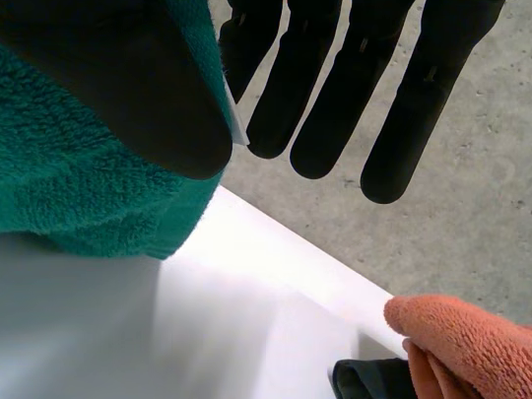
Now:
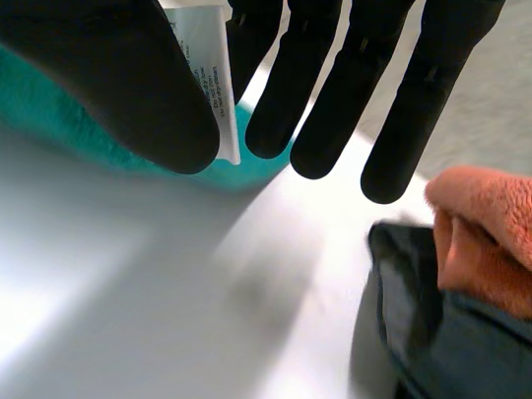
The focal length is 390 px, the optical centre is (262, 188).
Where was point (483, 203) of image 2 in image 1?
[482, 373]
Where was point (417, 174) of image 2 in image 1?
[364, 275]
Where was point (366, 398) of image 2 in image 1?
out of view
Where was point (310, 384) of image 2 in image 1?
out of view
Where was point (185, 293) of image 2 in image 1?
out of view
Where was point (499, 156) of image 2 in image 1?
[441, 253]
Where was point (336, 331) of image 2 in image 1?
out of view
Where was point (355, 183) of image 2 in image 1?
[308, 302]
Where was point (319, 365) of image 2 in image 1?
out of view
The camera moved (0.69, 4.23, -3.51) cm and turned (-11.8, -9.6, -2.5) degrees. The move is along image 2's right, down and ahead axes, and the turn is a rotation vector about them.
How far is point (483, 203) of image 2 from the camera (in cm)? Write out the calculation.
Match in image 1: (482, 373)
Lens distortion: small
Corrected for the turn = (482, 373) rotated by (11.8, 9.6, 2.5) degrees = (548, 308)
Disparity in y = 308 - 203 = 105 px
Pixels from centre = 308 - 188 = 120 px
Depth = (focal length * move down - pixels from centre * move ahead) / disparity = (390 * 4.23 - 120 * (-3.51)) / 105 = (1649.7 - (-421.2)) / 105 = 2070.9 / 105 = 19.7 cm
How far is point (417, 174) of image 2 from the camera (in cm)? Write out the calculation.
Match in image 1: (364, 275)
Lens distortion: small
Corrected for the turn = (364, 275) rotated by (11.8, 9.6, 2.5) degrees = (432, 202)
Disparity in y = 202 - 174 = 28 px
Pixels from centre = 202 - 188 = 14 px
Depth = (focal length * move down - pixels from centre * move ahead) / disparity = (390 * 4.23 - 14 * (-3.51)) / 28 = (1649.7 - (-49.14)) / 28 = 1698.84 / 28 = 60.7 cm
